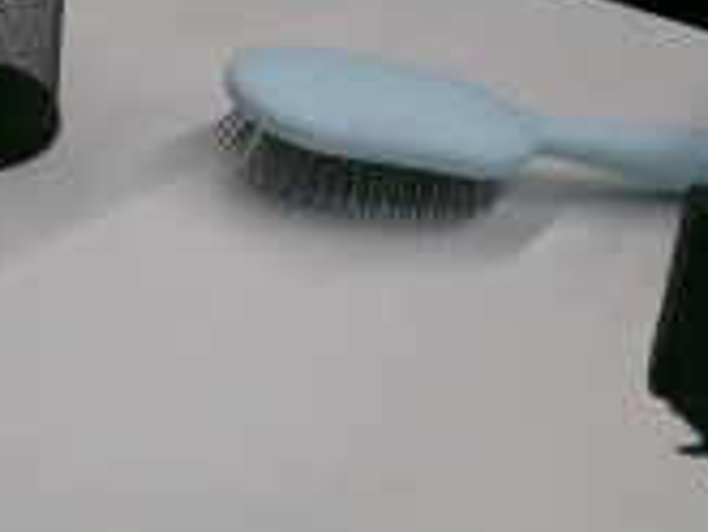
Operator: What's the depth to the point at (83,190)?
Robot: 32.2 centimetres
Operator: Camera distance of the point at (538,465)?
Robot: 27.0 centimetres
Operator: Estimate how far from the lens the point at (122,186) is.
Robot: 32.9 centimetres
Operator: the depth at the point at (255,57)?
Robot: 35.4 centimetres
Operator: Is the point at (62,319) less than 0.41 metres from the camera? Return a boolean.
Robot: true
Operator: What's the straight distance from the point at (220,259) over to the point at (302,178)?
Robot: 6.4 centimetres
